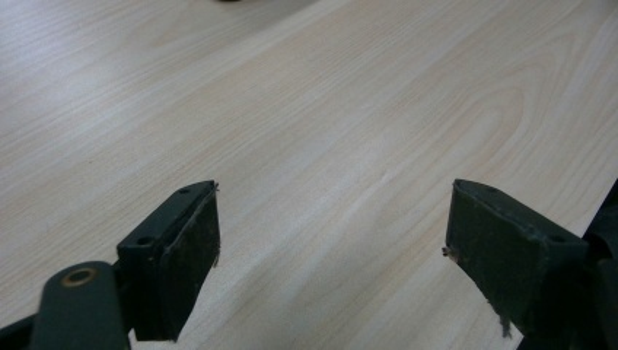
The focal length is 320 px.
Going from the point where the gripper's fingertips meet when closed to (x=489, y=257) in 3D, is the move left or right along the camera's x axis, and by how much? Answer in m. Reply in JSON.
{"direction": "right", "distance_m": 0.035}

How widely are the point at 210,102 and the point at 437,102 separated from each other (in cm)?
12.8

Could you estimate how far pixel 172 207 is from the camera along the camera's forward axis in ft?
0.265

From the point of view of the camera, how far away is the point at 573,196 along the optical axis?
149 mm

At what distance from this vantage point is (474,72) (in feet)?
0.636

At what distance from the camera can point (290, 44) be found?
0.203 metres

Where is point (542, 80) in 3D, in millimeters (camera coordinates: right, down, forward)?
(142, -57, 191)

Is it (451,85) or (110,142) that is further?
(451,85)

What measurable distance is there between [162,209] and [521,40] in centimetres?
24.4

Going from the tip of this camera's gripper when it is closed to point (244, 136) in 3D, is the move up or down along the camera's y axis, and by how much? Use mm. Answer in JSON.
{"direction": "up", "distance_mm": 27}

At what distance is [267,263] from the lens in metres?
0.129

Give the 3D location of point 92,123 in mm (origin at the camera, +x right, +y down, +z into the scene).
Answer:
(-114, -27, 166)

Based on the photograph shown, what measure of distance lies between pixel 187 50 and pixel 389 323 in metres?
0.189

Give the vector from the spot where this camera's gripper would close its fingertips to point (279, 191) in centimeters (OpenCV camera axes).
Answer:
(-2.4, 0.0, 3.4)

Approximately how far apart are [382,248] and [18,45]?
24.8 centimetres

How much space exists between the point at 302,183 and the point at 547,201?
0.379 ft

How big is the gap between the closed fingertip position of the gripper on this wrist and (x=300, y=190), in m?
0.037

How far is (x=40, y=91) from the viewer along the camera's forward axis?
0.177m

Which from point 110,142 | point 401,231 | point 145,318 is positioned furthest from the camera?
point 110,142

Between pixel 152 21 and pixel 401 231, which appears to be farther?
pixel 152 21

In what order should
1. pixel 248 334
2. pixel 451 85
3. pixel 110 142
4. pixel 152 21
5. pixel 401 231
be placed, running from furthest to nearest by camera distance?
pixel 152 21 > pixel 451 85 > pixel 110 142 > pixel 401 231 > pixel 248 334

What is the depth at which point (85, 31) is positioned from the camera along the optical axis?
20.5cm

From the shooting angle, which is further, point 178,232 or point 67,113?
point 67,113

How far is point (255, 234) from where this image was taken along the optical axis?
0.136 meters

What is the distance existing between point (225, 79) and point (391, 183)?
0.367ft

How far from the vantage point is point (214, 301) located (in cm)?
12.1

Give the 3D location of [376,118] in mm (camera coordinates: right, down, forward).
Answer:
(37, -31, 172)
